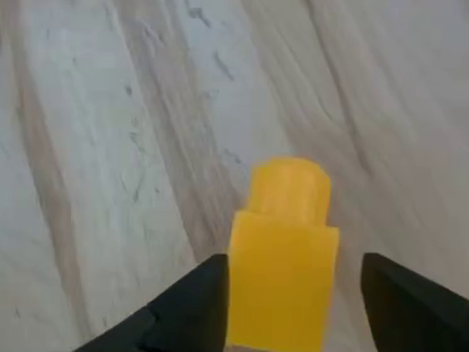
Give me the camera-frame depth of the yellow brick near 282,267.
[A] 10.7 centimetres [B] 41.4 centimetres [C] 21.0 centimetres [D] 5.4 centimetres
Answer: A
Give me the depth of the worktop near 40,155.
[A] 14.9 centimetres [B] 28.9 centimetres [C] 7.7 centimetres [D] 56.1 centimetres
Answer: A
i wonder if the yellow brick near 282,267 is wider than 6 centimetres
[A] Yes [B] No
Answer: B
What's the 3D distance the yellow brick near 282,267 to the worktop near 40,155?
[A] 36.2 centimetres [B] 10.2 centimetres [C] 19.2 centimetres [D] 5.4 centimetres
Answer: B
